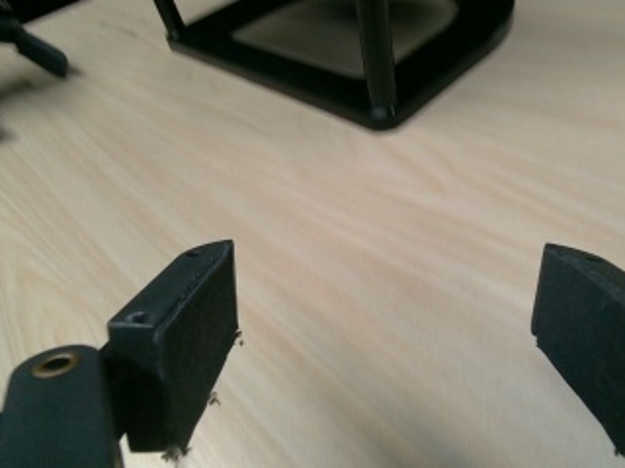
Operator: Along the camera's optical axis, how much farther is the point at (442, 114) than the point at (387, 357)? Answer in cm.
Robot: 9
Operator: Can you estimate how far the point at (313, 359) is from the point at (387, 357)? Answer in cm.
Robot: 3
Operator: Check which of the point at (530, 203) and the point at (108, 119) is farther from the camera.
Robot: point at (108, 119)
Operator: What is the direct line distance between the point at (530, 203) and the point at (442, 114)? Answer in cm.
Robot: 8
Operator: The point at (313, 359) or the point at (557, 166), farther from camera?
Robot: point at (557, 166)
